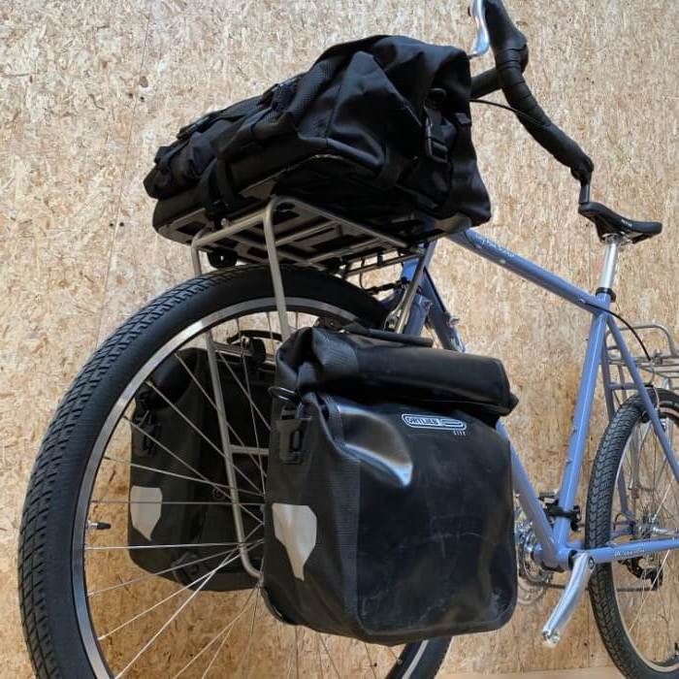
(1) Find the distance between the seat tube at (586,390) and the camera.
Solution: 1.833 metres
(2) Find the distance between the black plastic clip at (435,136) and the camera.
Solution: 1.288 metres
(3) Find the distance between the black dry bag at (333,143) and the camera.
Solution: 1.210 metres
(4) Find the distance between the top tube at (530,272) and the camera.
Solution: 1.679 metres
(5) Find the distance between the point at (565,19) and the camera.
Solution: 2.350 metres
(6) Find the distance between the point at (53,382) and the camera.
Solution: 1.611 metres
